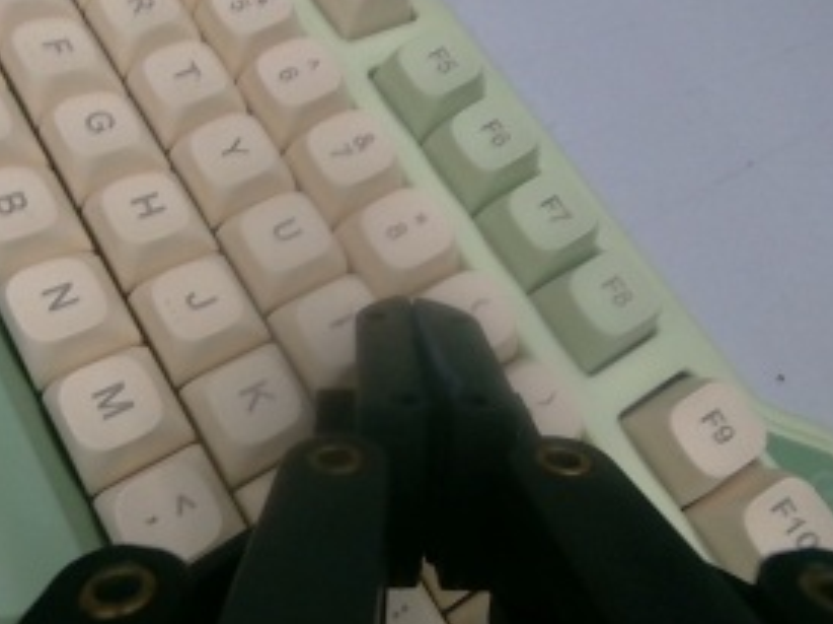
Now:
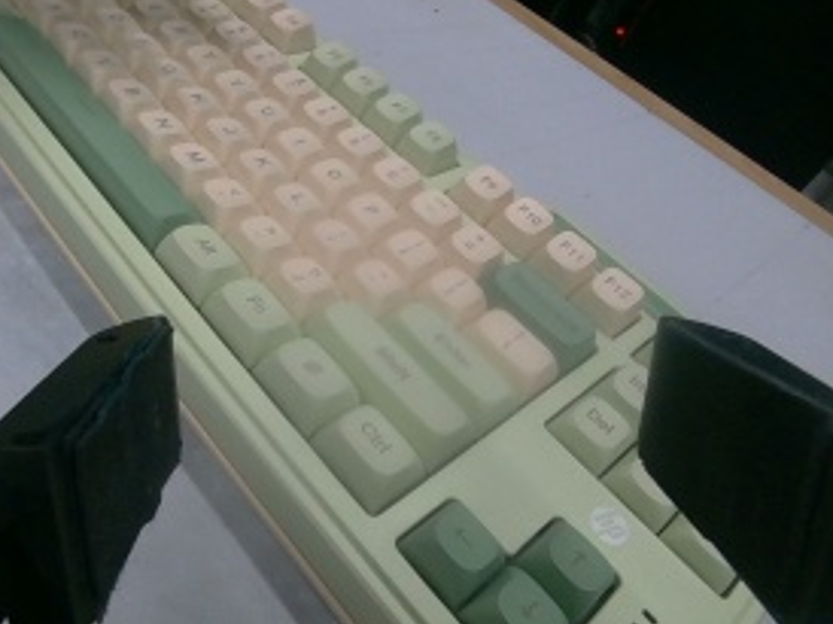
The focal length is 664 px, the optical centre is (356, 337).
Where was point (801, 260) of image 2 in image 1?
out of view
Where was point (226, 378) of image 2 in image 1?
out of view
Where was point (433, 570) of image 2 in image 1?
out of view
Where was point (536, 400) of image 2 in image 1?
out of view
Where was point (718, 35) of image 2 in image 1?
out of view
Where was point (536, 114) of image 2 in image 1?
[777, 77]
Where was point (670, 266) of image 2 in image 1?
out of view
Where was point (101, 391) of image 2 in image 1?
on the gripper
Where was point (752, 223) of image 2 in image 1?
out of view
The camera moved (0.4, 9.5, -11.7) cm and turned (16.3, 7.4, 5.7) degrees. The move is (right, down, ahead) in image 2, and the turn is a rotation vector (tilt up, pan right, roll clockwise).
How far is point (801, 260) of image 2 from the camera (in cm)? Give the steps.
Same point in image 1: out of view, so can't triangulate
Depth by eye ≈ 35.1 cm
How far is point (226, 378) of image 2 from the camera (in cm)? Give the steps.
Same point in image 1: out of view, so can't triangulate
Depth by eye ≈ 16.0 cm
